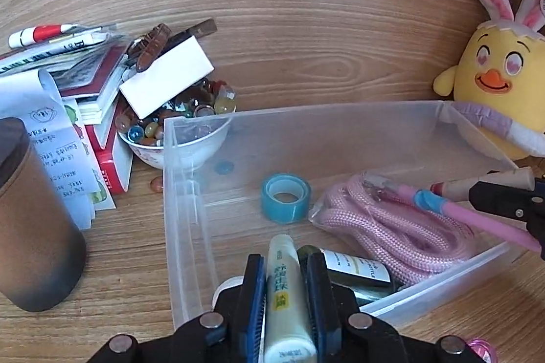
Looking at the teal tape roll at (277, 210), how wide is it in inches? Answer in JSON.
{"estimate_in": 1.4}
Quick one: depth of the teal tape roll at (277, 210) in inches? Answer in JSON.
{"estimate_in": 8.9}
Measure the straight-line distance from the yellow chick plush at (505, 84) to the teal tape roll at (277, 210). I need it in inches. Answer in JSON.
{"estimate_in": 11.1}
